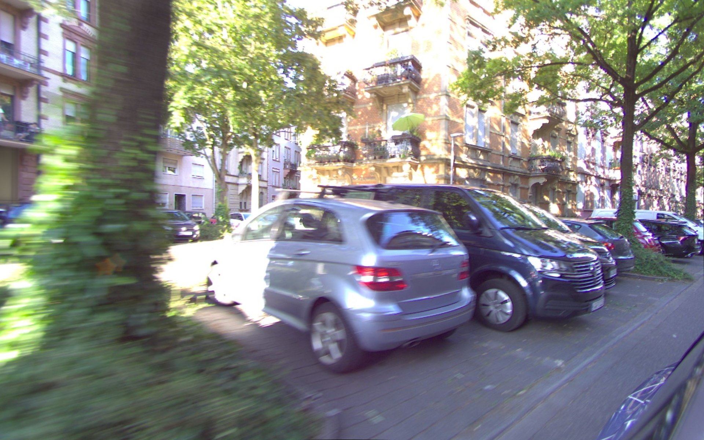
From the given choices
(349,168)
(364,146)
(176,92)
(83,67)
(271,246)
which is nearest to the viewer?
(83,67)

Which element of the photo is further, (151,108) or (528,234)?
(528,234)

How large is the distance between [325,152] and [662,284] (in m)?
14.9

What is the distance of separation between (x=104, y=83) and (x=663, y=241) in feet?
49.5

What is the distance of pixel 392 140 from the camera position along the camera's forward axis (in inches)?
695

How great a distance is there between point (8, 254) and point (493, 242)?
474cm

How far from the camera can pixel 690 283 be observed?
330 inches

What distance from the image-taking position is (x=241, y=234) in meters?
5.09

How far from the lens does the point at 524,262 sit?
4575 mm

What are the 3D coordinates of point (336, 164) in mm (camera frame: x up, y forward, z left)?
(2487, 18428, 528)

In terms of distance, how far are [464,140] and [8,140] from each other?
74.7 ft

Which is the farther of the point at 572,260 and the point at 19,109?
the point at 19,109

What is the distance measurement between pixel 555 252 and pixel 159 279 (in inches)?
236

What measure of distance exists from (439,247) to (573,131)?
2783 centimetres

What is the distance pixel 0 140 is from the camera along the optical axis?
18.2m

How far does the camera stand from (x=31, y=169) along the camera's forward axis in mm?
20704

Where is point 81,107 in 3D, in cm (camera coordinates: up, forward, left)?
(60, 210, 153)

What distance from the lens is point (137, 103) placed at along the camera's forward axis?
2.23 meters

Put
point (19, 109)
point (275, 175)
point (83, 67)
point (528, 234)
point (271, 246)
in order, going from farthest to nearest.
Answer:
point (275, 175)
point (19, 109)
point (528, 234)
point (271, 246)
point (83, 67)

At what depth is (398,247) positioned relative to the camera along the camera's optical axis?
326 cm

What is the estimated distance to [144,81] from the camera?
225 centimetres

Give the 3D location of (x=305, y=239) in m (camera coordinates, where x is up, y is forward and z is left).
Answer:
(-0.25, 3.87, 0.45)

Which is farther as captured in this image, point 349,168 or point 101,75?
point 349,168
